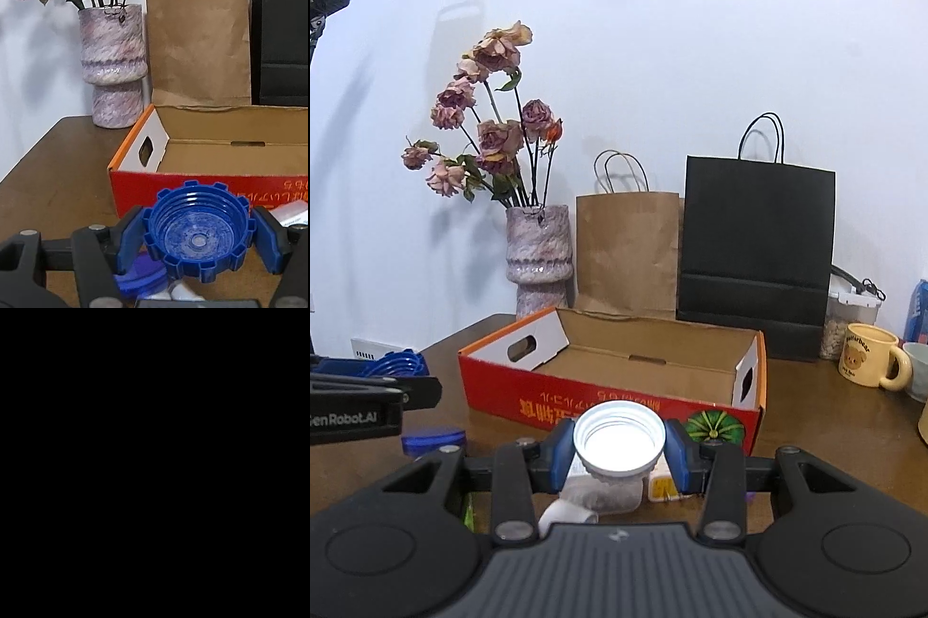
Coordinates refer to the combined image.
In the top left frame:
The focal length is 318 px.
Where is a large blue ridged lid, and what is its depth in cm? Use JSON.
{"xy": [199, 229], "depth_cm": 14.2}
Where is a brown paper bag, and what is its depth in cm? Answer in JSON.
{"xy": [199, 47], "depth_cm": 60.6}
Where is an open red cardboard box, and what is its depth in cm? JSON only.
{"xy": [256, 186], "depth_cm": 31.2}
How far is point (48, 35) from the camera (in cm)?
64.8
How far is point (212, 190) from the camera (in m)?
0.15
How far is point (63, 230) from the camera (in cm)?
32.9
